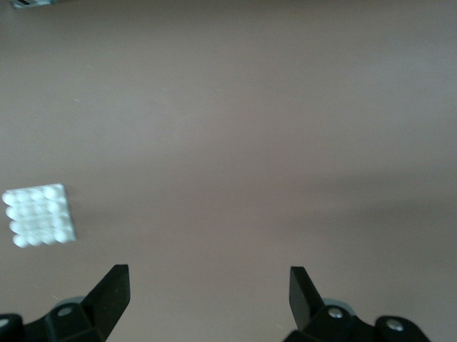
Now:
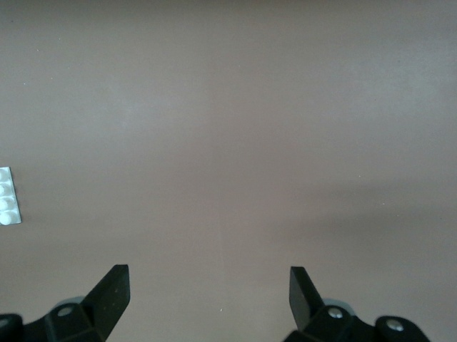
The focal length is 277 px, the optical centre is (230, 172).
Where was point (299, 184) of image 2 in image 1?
[364, 193]
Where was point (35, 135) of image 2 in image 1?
[87, 151]
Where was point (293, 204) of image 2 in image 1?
[358, 215]
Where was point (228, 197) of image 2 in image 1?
[287, 209]
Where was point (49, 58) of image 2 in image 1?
[100, 72]
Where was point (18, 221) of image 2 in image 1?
[72, 237]
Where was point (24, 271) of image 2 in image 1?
[79, 287]
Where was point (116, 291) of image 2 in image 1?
on the gripper
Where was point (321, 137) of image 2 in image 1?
[387, 143]
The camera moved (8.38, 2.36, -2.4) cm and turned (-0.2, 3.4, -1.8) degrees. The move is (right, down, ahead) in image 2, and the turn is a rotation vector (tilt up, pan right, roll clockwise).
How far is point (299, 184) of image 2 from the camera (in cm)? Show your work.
Match in image 1: (364, 193)
Lens distortion: small
Corrected for the turn = (364, 193) rotated by (0.2, -3.4, 1.8) degrees = (344, 195)
Disparity in x = 344 - 299 = 45 px
Pixels from centre = 344 - 230 = 114 px
Depth = (focal length * move right - pixels from centre * move ahead) / disparity = (277 * 8.38 - 114 * (-2.4)) / 45 = (2321.26 - (-273.6)) / 45 = 2594.86 / 45 = 57.7 cm
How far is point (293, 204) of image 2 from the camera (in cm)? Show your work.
Match in image 1: (358, 215)
Lens distortion: small
Corrected for the turn = (358, 215) rotated by (0.2, -3.4, 1.8) degrees = (337, 217)
Disparity in x = 337 - 293 = 44 px
Pixels from centre = 337 - 230 = 107 px
Depth = (focal length * move right - pixels from centre * move ahead) / disparity = (277 * 8.38 - 107 * (-2.4)) / 44 = (2321.26 - (-256.8)) / 44 = 2578.06 / 44 = 58.6 cm
